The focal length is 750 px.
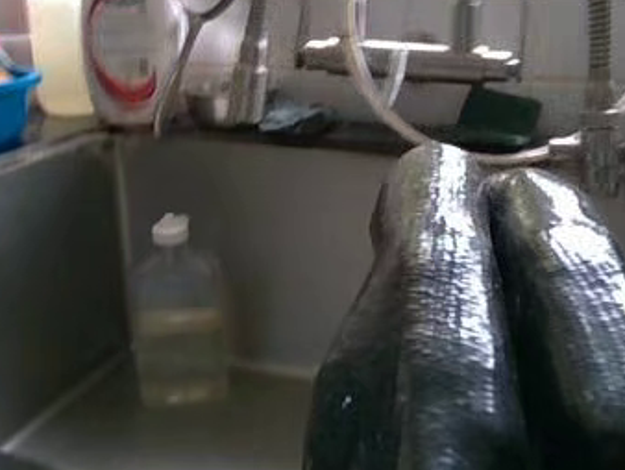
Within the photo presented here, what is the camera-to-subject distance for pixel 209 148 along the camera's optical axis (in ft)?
2.133

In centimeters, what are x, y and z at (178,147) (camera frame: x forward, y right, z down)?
(66.1, -11.7, -7.9)

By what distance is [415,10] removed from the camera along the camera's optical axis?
600 millimetres

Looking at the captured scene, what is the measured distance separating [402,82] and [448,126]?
5.3cm

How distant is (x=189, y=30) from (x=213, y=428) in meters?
0.344

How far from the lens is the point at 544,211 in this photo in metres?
0.077

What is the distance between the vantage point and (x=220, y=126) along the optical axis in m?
0.648

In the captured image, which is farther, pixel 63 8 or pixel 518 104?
pixel 63 8

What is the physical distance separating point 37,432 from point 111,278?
147 millimetres

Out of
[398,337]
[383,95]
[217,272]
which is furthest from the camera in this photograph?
[217,272]

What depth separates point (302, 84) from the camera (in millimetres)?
653

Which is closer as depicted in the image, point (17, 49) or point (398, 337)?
point (398, 337)

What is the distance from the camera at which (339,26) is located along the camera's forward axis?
612 millimetres

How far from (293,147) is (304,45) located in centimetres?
9.1

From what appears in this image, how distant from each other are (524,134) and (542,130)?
3.2 centimetres

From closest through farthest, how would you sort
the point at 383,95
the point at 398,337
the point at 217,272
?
the point at 398,337 → the point at 383,95 → the point at 217,272

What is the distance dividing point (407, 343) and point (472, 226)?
2.0 cm

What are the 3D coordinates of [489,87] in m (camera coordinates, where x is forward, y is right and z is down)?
(0.604, 0.148, -0.124)

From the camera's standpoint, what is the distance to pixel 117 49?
0.658 metres

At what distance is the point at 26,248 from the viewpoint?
0.602 metres

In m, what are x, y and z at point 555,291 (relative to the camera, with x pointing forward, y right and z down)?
(0.066, 0.022, 0.005)

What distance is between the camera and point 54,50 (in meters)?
0.704

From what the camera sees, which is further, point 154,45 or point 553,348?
point 154,45
